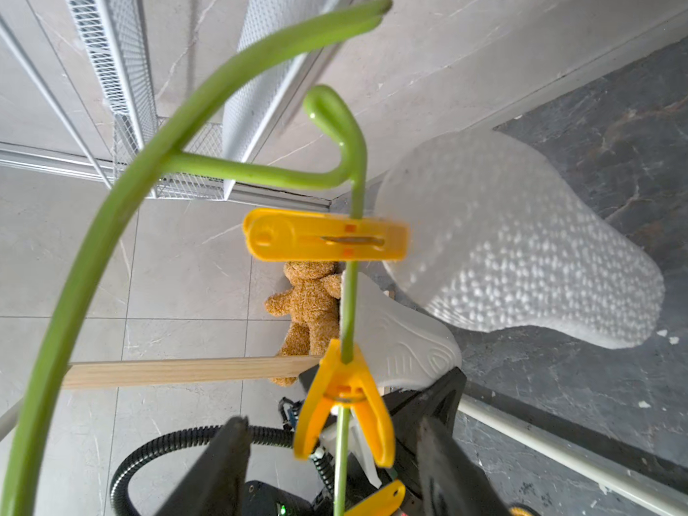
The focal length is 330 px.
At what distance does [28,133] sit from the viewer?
0.549 meters

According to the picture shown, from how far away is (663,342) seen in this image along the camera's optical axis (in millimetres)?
254

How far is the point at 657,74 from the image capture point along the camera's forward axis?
26.4 centimetres

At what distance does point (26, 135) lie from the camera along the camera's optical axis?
0.555 meters

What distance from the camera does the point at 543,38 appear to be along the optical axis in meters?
0.285

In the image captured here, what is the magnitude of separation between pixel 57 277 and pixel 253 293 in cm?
38.2

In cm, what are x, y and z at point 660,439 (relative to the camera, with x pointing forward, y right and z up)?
(25.4, 23.2, -12.4)

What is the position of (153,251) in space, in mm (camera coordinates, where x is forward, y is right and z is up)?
(716, -418, 15)

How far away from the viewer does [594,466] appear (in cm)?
28.8

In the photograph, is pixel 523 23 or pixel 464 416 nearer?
pixel 523 23

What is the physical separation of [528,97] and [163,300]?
74.1cm

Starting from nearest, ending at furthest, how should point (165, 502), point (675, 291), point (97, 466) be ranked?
point (165, 502) → point (675, 291) → point (97, 466)

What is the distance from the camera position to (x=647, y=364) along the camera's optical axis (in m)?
0.262

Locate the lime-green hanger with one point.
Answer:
[85, 281]

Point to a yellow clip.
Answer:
(342, 380)

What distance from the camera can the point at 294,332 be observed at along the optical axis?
0.720 metres

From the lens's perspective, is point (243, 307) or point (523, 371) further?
point (243, 307)

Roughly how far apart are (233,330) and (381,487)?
59.7 cm

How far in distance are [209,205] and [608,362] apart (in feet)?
2.454
